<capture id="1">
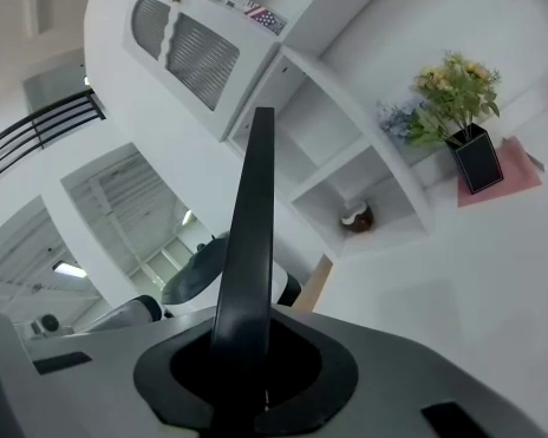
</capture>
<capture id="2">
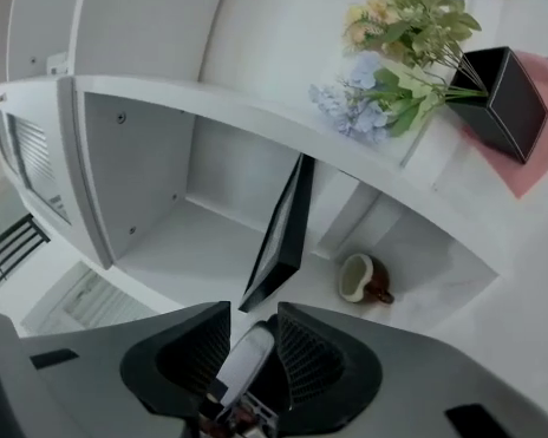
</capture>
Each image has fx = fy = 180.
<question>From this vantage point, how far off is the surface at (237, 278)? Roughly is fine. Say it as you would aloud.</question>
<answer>Thirty-one centimetres</answer>
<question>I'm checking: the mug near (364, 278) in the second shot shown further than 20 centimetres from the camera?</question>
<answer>Yes</answer>
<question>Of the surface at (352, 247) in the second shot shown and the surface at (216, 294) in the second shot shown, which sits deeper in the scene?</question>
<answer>The surface at (352, 247) in the second shot shown</answer>
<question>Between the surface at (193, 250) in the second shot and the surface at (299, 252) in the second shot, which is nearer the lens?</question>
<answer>The surface at (299, 252) in the second shot</answer>
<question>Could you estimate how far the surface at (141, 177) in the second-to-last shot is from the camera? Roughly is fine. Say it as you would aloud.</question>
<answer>Two hundred twenty-eight centimetres</answer>
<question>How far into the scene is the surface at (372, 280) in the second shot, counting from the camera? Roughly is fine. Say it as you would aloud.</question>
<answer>Twenty-nine centimetres</answer>
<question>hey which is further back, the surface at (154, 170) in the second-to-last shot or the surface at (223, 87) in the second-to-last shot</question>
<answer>The surface at (154, 170) in the second-to-last shot</answer>
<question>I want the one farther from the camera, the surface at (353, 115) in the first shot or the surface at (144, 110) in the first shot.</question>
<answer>The surface at (144, 110) in the first shot</answer>
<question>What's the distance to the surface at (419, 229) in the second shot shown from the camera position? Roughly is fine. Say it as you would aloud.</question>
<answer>Twenty-eight centimetres</answer>
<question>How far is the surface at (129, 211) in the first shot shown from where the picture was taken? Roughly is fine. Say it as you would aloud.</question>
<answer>Two hundred sixty-four centimetres</answer>
